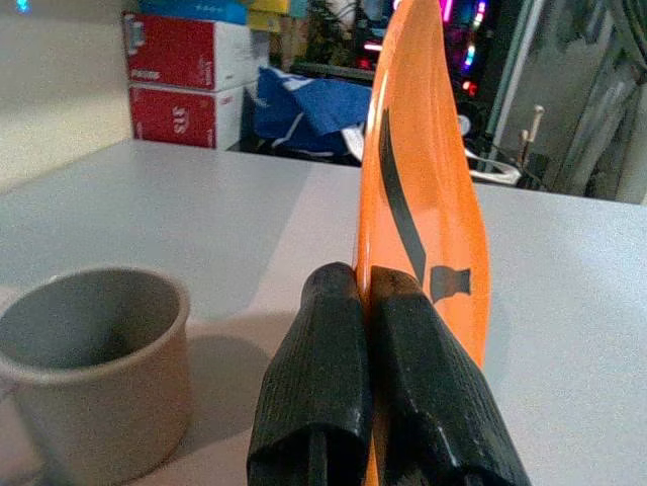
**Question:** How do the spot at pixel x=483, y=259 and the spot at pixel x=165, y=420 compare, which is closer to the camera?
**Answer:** The spot at pixel x=165, y=420

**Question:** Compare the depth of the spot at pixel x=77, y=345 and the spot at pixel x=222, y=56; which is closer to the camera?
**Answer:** The spot at pixel x=77, y=345

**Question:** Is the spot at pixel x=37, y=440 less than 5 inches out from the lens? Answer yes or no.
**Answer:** No

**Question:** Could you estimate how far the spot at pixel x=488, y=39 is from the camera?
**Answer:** 42.4 inches

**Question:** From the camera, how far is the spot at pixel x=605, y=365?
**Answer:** 12.4 inches

